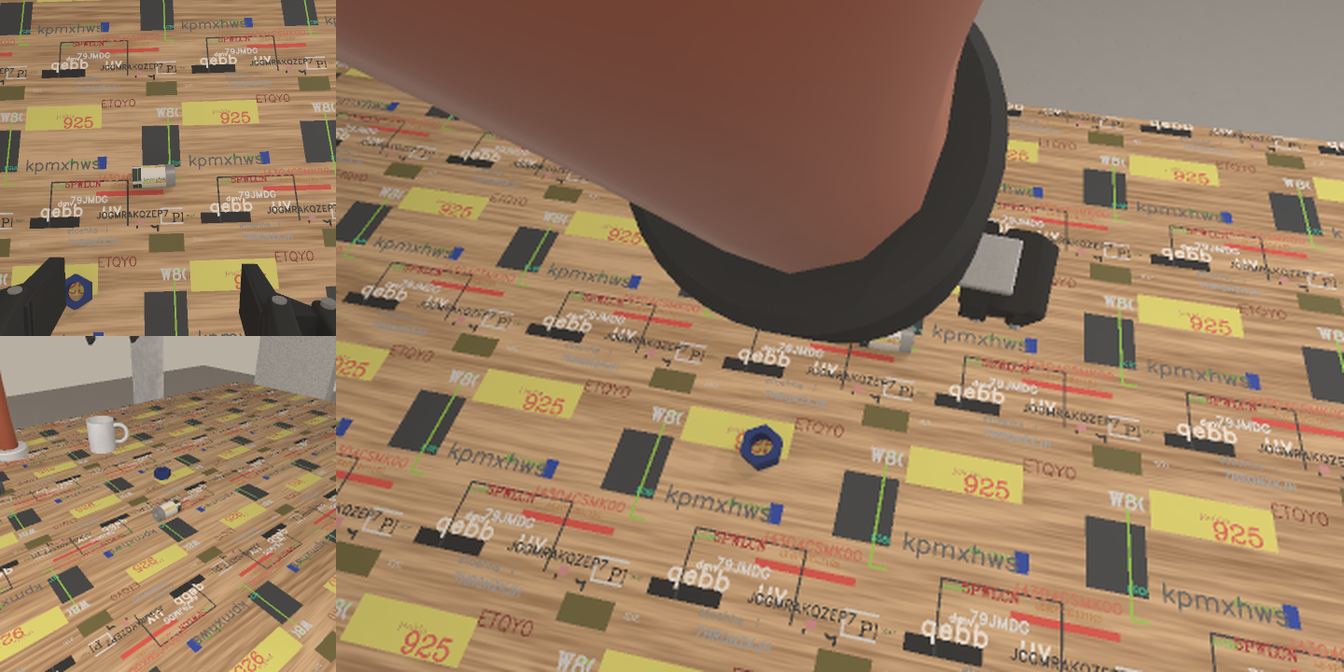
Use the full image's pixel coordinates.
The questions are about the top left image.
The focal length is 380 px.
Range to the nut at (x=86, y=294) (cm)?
40.4 centimeters
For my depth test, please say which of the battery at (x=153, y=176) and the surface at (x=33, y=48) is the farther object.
The surface at (x=33, y=48)
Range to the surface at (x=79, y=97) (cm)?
49.7 centimeters
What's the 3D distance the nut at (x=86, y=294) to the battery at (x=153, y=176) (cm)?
14.8 centimeters
